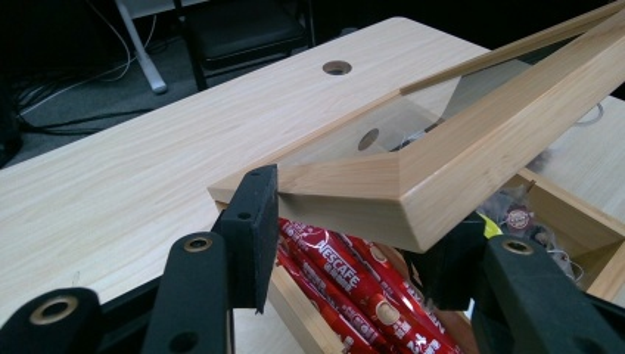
- depth check: the spot at (156, 247) beyond the spot at (195, 157)? True or false?
= false
- What's the depth to the spot at (164, 127) (cm)? Just the number.
= 44.6
- Can you tell how far the spot at (307, 306) is from the camera (cm)? Just the number.
= 19.9
